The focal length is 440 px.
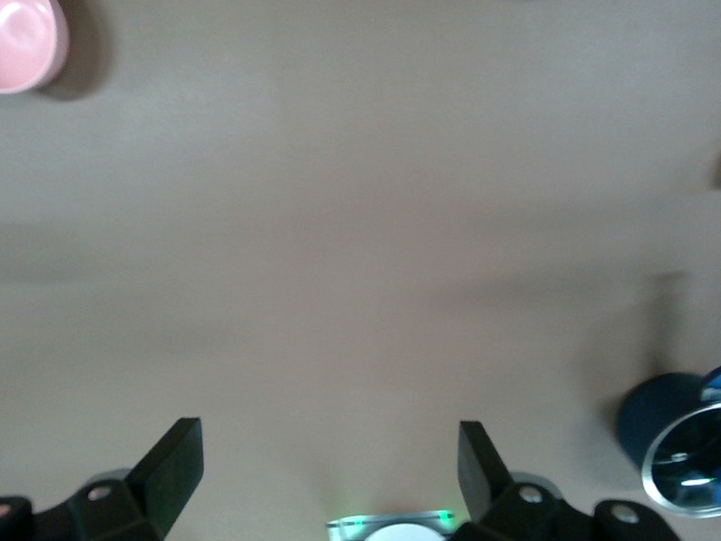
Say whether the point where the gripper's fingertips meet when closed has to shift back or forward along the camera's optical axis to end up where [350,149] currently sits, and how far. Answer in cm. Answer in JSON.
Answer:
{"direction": "forward", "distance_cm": 35.2}

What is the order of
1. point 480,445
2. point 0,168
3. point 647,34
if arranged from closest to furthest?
point 480,445, point 647,34, point 0,168

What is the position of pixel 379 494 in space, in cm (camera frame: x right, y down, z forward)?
(2.4, 34.1, 66.7)

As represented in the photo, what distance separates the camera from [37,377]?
0.610 m

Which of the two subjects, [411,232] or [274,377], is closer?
[411,232]

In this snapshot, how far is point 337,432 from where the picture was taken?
2.080ft

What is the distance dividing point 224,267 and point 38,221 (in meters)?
0.238

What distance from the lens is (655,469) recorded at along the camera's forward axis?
554mm

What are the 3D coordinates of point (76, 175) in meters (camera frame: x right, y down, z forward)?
(-0.350, -0.118, 0.526)

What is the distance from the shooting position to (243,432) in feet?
2.083

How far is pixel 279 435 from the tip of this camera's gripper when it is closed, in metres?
0.518

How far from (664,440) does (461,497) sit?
29.3cm

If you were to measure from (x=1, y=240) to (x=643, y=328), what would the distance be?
0.848 m

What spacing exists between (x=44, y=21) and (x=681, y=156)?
2.414ft

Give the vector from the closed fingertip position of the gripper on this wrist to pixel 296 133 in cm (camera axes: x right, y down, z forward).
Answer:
(-6.7, -22.2, 34.7)

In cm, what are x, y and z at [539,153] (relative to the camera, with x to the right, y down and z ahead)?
(20.9, -14.1, 51.6)

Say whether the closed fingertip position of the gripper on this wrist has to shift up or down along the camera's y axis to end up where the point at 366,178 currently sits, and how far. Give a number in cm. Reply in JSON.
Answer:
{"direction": "up", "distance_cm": 17.2}

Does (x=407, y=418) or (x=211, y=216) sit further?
(x=407, y=418)

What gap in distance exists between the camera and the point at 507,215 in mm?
538

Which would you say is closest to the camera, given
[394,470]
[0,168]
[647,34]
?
[647,34]

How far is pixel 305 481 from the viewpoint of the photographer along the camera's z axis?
661 millimetres

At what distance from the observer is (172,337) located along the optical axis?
0.591m

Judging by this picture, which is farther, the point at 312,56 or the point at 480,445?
the point at 312,56

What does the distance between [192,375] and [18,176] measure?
12.93 inches

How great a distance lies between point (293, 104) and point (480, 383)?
0.440m

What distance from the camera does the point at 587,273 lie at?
55.9 centimetres

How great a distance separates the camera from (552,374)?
0.604 metres
